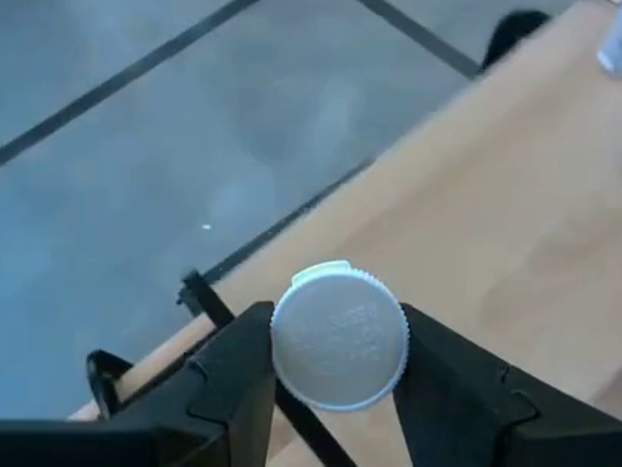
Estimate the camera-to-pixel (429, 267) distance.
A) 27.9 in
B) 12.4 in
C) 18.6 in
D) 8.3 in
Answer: B
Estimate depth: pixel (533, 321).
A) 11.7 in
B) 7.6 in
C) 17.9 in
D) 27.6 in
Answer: A
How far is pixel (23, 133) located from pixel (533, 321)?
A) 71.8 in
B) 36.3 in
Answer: A
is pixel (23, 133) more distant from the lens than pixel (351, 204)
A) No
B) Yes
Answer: B
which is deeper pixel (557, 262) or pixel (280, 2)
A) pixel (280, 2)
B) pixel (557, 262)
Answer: A
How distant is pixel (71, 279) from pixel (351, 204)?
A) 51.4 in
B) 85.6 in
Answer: A
